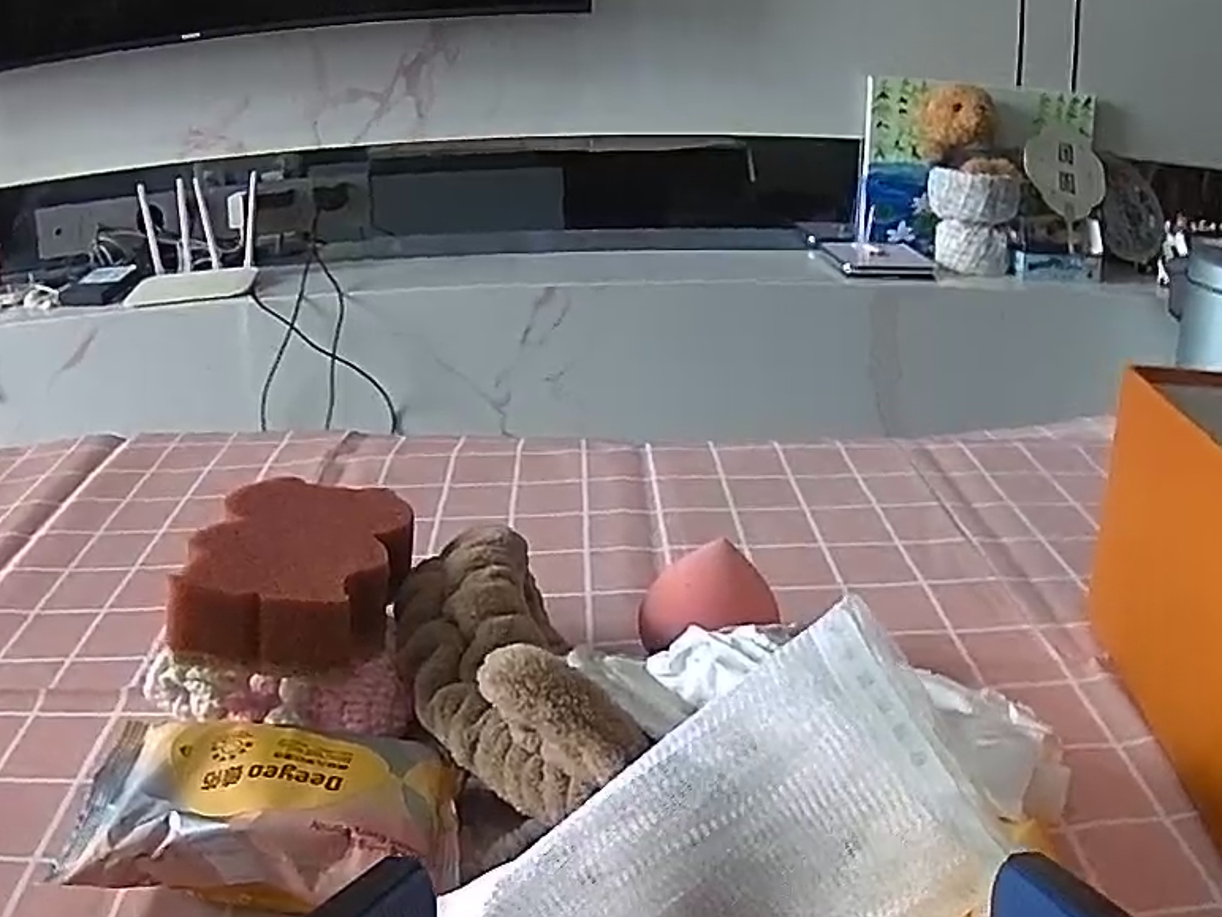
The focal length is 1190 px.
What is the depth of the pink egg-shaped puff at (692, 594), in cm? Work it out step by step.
Actual span ≈ 4.7 cm
Edges: (640, 606), (764, 578)
Span in pixels = √((764 − 640)² + (606 − 578)²) = 127 px
Distance from the camera = focal length × actual span ÷ span in pixels = 1190 × 4.7 ÷ 127 = 44.0 cm
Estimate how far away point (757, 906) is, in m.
0.278
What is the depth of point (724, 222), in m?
1.806
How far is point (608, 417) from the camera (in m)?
1.661
